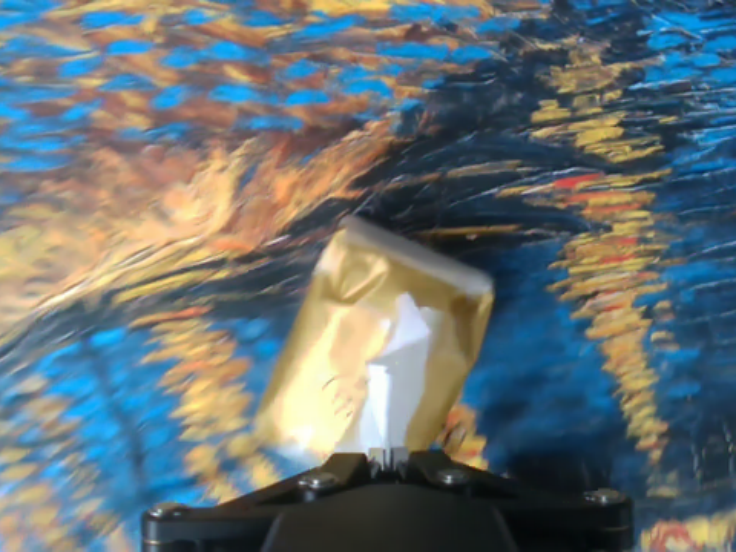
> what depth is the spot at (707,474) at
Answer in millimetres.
400 mm
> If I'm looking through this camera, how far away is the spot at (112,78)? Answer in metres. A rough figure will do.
0.36 m
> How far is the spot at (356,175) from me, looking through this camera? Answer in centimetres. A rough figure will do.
36 cm
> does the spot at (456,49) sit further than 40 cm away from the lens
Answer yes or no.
No
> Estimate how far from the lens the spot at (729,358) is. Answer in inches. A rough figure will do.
15 in
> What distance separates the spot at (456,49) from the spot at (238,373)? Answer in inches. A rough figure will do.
9 in
